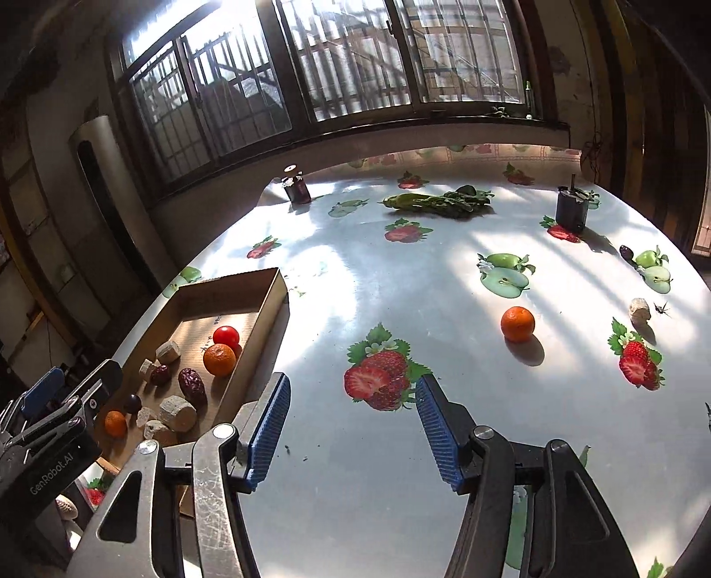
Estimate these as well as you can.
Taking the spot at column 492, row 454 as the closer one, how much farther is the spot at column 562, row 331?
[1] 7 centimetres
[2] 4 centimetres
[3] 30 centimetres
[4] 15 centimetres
4
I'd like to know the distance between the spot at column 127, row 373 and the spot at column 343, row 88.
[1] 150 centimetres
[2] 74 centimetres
1
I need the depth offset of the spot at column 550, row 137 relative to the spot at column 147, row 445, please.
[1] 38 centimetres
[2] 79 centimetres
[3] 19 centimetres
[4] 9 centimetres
2
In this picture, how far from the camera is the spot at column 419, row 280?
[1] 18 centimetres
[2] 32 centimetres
2
